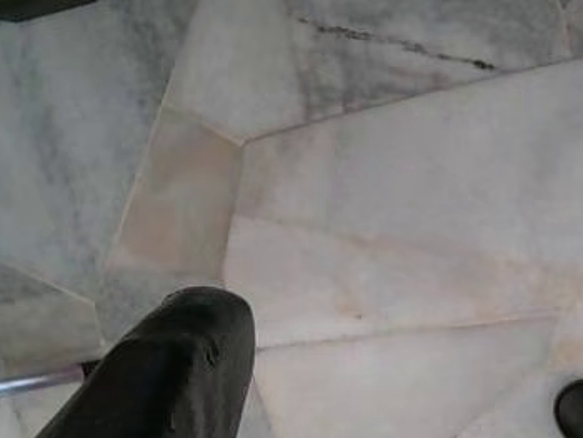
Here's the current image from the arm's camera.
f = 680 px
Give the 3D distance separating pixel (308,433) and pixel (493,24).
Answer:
18.1 in
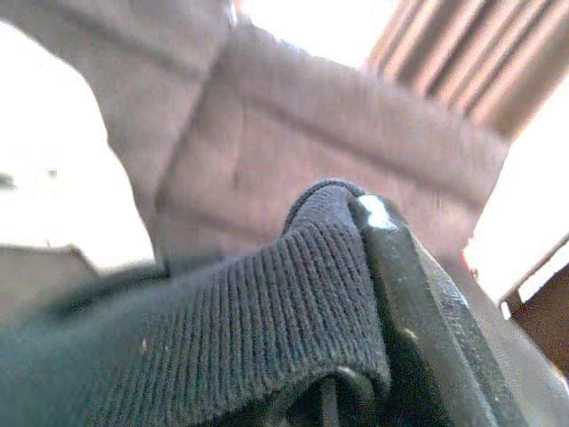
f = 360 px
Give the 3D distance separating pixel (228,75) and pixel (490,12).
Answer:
29.1 in
